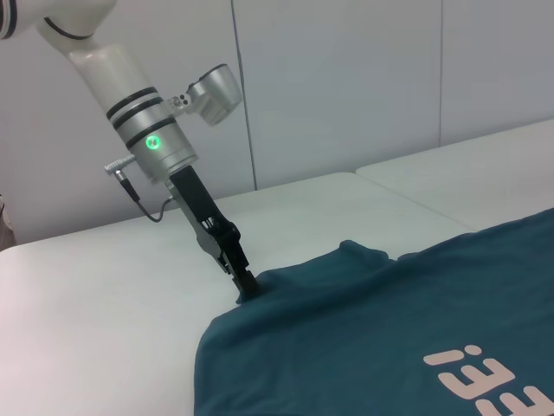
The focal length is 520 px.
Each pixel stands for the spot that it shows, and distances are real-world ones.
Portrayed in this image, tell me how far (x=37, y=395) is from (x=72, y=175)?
428 mm

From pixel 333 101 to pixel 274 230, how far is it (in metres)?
0.304

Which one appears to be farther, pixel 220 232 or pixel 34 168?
pixel 34 168

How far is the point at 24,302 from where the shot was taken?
2.049 ft

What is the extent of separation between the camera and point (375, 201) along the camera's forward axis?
0.811 meters

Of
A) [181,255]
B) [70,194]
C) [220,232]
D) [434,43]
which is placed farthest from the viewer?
[434,43]

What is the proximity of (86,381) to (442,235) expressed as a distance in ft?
1.475

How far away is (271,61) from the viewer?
86.9cm

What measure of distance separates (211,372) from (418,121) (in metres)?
0.703

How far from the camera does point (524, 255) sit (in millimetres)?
607

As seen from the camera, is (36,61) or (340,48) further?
(340,48)

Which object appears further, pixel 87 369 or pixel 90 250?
pixel 90 250

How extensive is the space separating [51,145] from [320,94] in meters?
0.444

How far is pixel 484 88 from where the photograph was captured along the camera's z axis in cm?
103.5

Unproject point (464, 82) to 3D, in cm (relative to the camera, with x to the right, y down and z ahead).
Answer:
(34.9, -24.5, 101.4)

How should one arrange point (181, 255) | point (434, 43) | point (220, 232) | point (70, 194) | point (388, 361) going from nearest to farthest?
1. point (388, 361)
2. point (220, 232)
3. point (181, 255)
4. point (70, 194)
5. point (434, 43)

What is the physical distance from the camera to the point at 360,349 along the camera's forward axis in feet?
1.557

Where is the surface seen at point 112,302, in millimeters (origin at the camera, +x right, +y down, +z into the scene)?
(-195, 105, 608)

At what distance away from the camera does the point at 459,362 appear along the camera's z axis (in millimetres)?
446

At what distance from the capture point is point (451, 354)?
0.457m

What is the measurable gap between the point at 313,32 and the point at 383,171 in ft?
0.876

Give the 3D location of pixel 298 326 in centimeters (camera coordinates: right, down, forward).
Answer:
(1.6, 11.4, 51.6)

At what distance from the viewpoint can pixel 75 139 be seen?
0.803 meters
